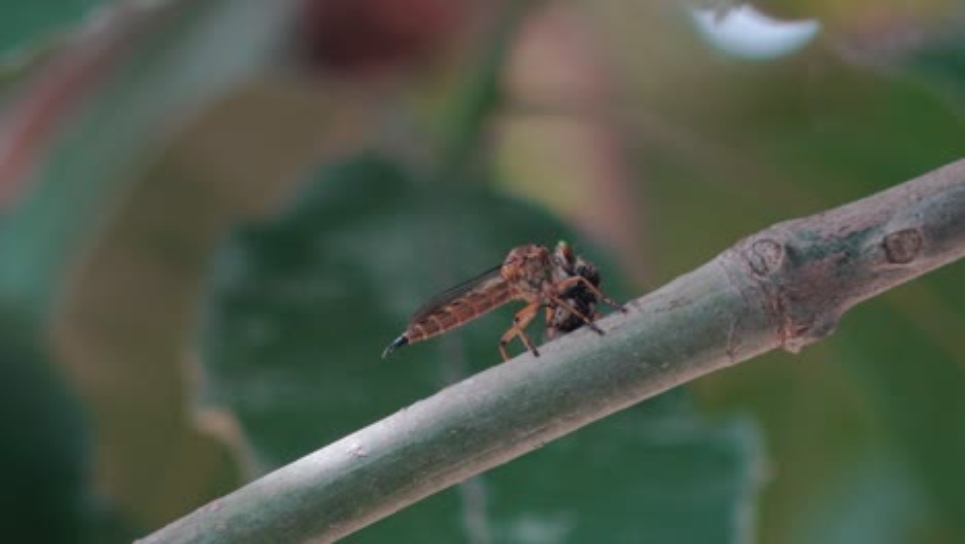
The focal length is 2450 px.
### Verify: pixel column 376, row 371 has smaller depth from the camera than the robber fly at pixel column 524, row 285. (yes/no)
no

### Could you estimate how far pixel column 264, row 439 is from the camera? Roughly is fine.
22 cm

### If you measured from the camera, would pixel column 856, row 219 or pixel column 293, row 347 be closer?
pixel column 856, row 219

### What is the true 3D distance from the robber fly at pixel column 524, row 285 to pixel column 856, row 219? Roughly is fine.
5 cm

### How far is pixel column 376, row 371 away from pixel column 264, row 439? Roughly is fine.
2 cm

